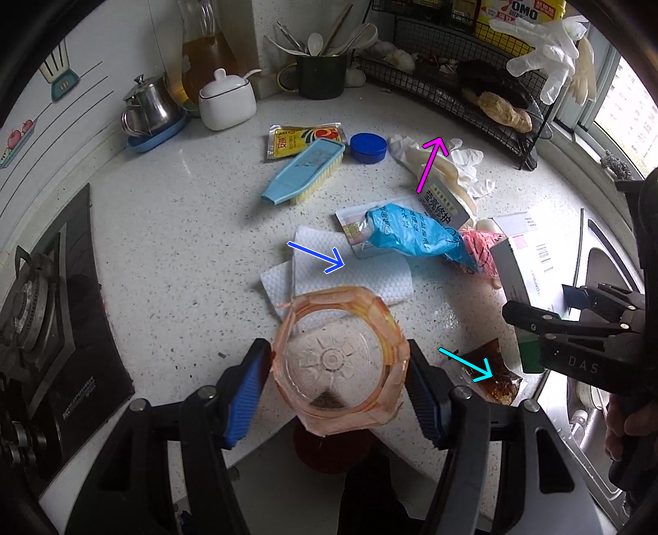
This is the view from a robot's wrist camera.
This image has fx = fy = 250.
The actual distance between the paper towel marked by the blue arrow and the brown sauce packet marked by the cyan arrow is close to 0.157 m.
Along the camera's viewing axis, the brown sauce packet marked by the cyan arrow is 0.164 m out.
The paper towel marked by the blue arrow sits 0.203 m from the camera.
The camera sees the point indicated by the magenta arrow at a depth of 0.318 m.
